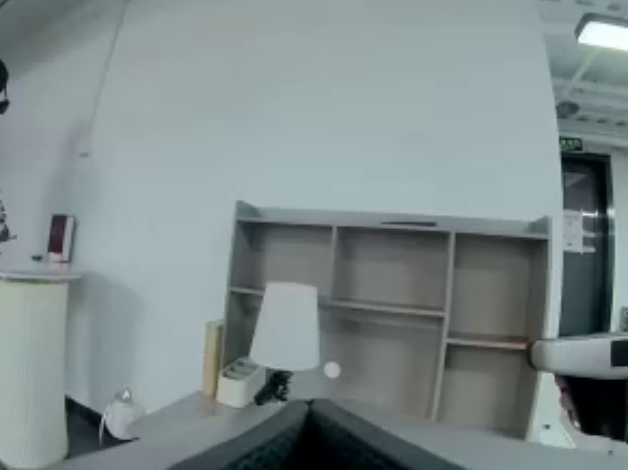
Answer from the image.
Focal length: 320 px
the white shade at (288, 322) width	13 cm.
